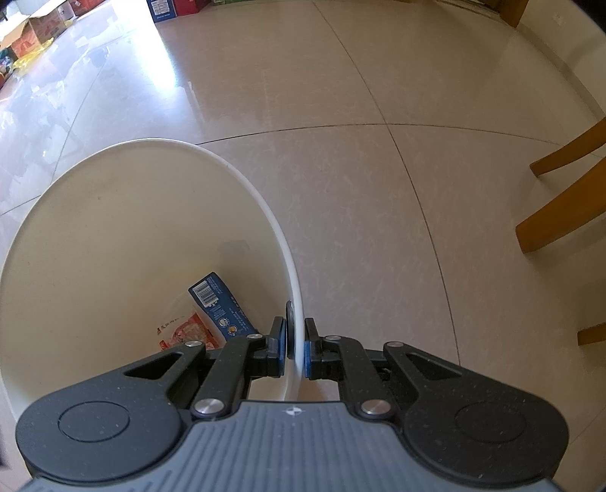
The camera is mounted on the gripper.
[request] Tell me the distance from the viewpoint to the spot at pixel column 79, row 363. In mm, please. Roughly is fine. Write numbers in words.
[reply] one hundred seventy-seven millimetres
[request] Looking at this photo, is the spot at pixel column 503, row 322 or the spot at pixel column 83, row 180 farther from where the picture was taken?
[reply] the spot at pixel column 503, row 322
[request] farther from camera: the spot at pixel column 312, row 166 or the spot at pixel column 264, row 40?
[reply] the spot at pixel column 264, row 40
